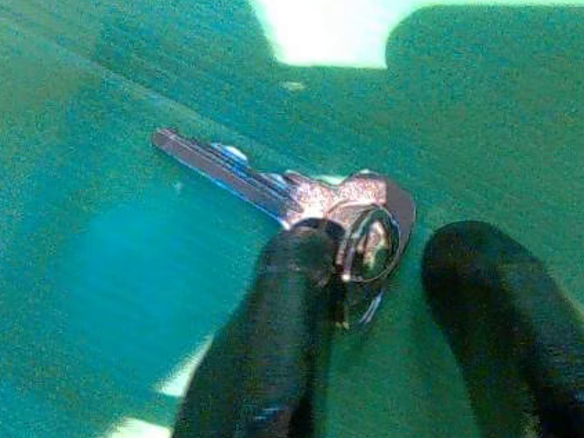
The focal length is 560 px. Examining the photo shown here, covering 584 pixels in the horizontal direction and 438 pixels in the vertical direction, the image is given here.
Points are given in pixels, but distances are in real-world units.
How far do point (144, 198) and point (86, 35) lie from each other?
0.105 feet

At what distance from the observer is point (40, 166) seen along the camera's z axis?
10.9 cm

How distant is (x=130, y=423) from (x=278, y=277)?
5.0cm

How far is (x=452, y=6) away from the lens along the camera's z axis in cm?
10.3

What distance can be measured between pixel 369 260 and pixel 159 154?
4.4 cm

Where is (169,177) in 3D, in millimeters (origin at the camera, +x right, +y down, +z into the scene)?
(-23, -8, 107)

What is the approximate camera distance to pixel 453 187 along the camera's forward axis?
0.105m

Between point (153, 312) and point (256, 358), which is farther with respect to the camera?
point (153, 312)

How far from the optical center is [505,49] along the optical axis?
0.103 metres

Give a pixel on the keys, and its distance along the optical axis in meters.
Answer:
(304, 199), 0.103 meters

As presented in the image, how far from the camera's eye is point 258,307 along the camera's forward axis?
0.242ft

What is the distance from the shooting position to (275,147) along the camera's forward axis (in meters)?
0.106

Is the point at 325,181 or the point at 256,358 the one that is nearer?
the point at 256,358

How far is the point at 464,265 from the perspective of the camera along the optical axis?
89 millimetres

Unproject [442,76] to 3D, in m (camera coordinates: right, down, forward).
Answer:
(0.029, -0.027, 0.104)

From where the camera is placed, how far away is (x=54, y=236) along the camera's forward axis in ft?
0.359
